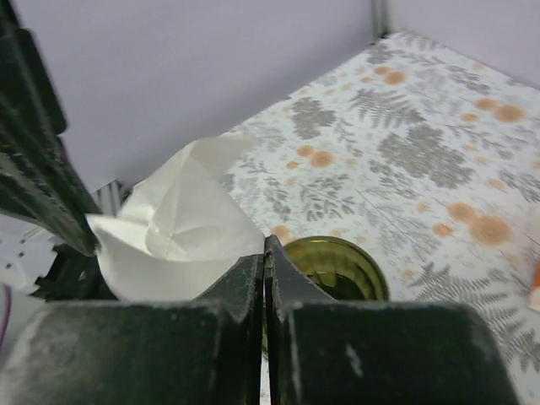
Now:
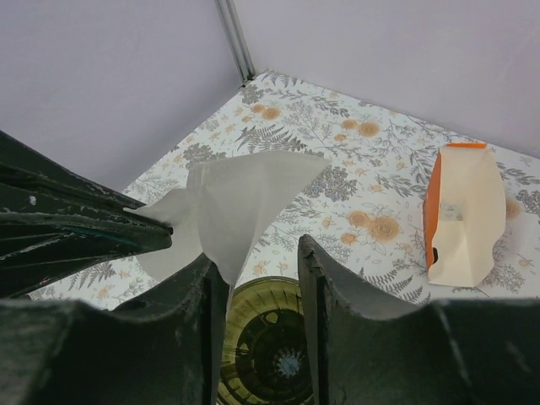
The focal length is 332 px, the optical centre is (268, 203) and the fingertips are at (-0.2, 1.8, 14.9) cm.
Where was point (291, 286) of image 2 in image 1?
[355, 254]
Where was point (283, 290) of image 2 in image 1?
[345, 255]
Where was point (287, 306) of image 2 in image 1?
[345, 273]
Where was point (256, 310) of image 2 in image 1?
[313, 268]
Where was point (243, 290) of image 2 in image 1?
[305, 243]
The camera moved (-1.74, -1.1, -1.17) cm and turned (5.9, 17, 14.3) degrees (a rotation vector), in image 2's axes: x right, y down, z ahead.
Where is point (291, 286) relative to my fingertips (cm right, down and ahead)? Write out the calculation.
In image 1: (355, 254)
Lens distortion: small
Without the rotation = (355, 254) rotated by (-5.9, -17, -14.3) degrees = (270, 276)
Shift in x = 270 - 291 = -21 px
Pixels from centre = 270 - 268 = 2 px
Depth = (focal length × move right - pixels from centre × move ahead) / shift = (332 × (-1.74) - 2 × (-1.17)) / (-21) = (-577.68 - (-2.34)) / (-21) = -575.34 / (-21) = 27.4 cm
Right of the camera = (x - centre x) × depth / focal length = (291 - 268) × 27.4 / 332 = 1.9 cm
Down from the camera = (y - centre y) × depth / focal length = (286 - 203) × 27.4 / 332 = 6.8 cm
From the fingertips = (right, down, depth) - fingertips = (1.9, 6.8, 27.4) - (-0.2, 1.8, 14.9) = (2.1, 5.0, 12.5) cm
Would closing now pinch that exact spot? no
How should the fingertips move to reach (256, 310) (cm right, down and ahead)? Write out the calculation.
In image 1: (313, 268)
Lens distortion: small
Without the rotation = (313, 268) rotated by (-5.9, -17, -14.3) degrees = (234, 303)
Shift in x = 234 - 256 = -22 px
Pixels from centre = 234 - 268 = -34 px
Depth = (focal length × move right - pixels from centre × move ahead) / shift = (332 × (-1.74) - (-34) × (-1.17)) / (-22) = (-577.68 - 39.78) / (-22) = -617.46 / (-22) = 28.1 cm
Right of the camera = (x - centre x) × depth / focal length = (256 - 268) × 28.1 / 332 = -1.0 cm
Down from the camera = (y - centre y) × depth / focal length = (310 - 203) × 28.1 / 332 = 9.1 cm
From the fingertips = (right, down, depth) - fingertips = (-1.0, 9.1, 28.1) - (-0.2, 1.8, 14.9) = (-0.8, 7.3, 13.2) cm
Would closing now pinch that exact spot? no
